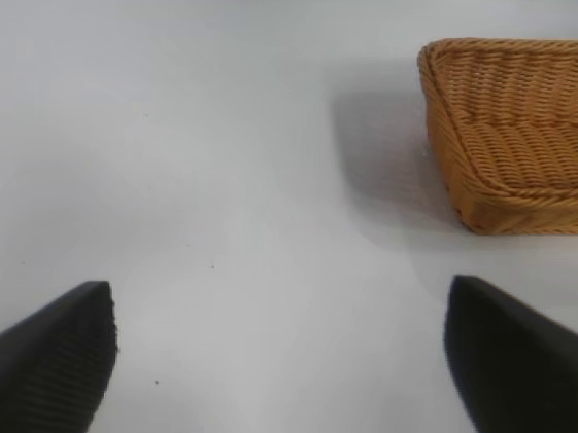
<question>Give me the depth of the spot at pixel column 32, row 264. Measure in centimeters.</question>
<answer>40.5 centimeters</answer>
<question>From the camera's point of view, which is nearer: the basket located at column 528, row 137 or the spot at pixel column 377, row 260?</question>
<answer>the spot at pixel column 377, row 260</answer>
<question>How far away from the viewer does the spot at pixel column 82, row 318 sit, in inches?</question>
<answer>4.2 inches</answer>
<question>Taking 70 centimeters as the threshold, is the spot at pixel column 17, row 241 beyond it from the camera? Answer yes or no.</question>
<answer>no</answer>
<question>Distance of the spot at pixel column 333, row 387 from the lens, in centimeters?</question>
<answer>36.0 centimeters</answer>
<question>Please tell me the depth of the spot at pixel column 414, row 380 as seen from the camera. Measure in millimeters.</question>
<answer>367 millimeters</answer>
